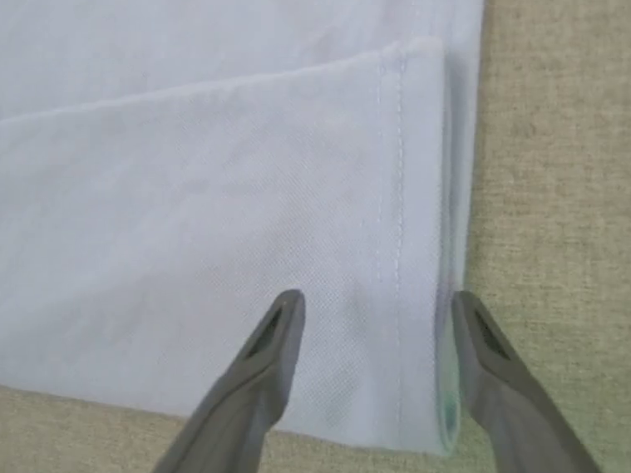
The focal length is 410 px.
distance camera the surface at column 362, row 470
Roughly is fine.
12 cm.

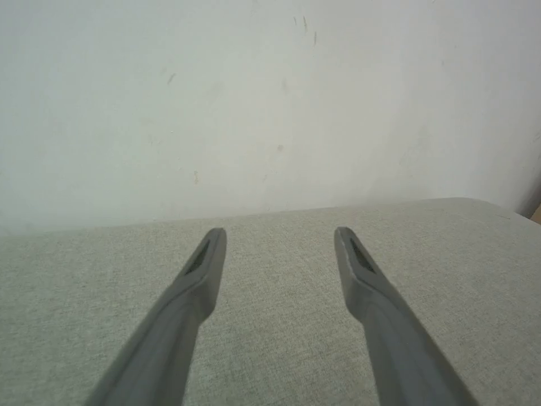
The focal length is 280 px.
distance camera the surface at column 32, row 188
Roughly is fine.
35 cm.

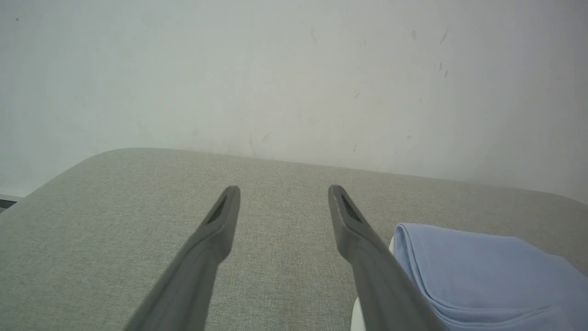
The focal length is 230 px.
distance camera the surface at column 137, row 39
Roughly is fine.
49 cm.

